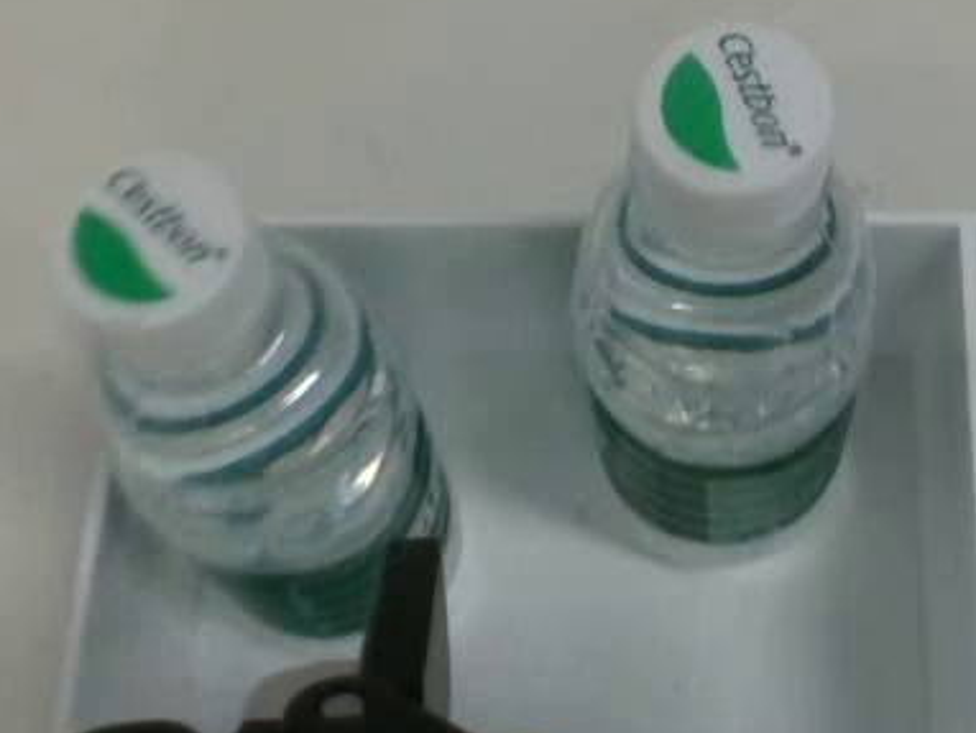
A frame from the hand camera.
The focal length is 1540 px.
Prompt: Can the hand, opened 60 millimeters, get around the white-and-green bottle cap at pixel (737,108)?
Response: Yes

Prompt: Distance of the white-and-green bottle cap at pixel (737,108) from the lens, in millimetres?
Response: 243 millimeters

